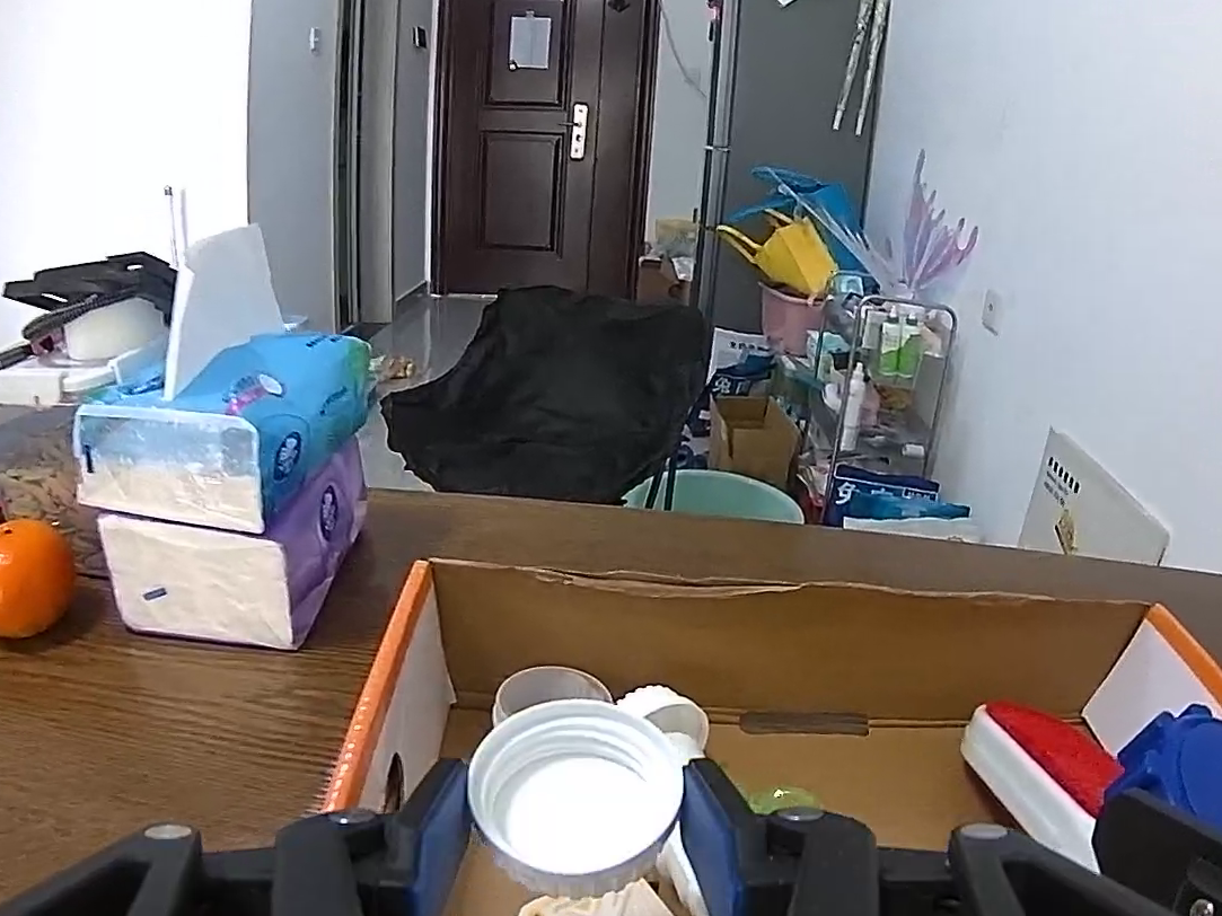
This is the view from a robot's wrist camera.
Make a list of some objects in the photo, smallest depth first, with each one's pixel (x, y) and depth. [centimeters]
- tissue pack: [246, 437]; 32.2 cm
- tissue pack: [269, 588]; 36.4 cm
- black chair: [556, 394]; 164.6 cm
- cardboard box: [755, 438]; 213.8 cm
- cardboard box: [657, 280]; 411.0 cm

